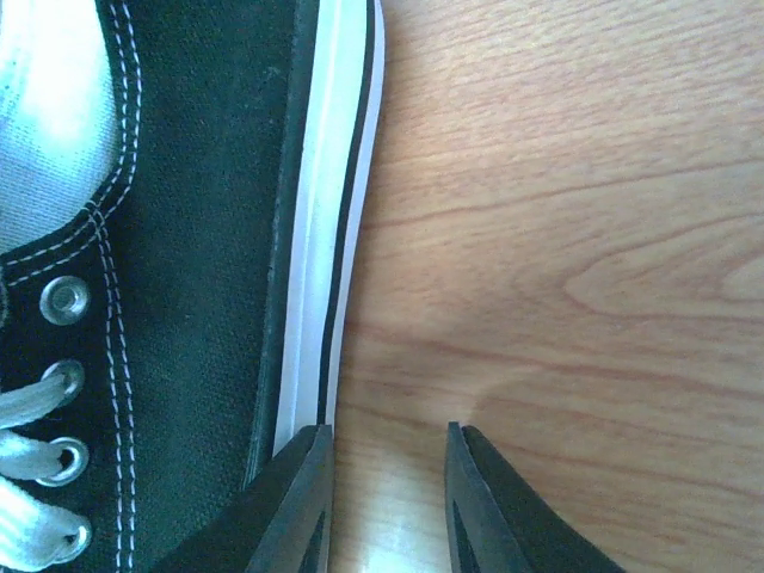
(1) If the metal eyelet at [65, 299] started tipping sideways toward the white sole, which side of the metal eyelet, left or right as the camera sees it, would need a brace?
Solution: Right
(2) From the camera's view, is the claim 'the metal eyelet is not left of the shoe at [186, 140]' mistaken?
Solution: Yes
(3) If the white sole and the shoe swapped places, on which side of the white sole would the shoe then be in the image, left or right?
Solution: Right
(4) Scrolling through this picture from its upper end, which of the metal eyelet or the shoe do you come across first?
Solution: The shoe
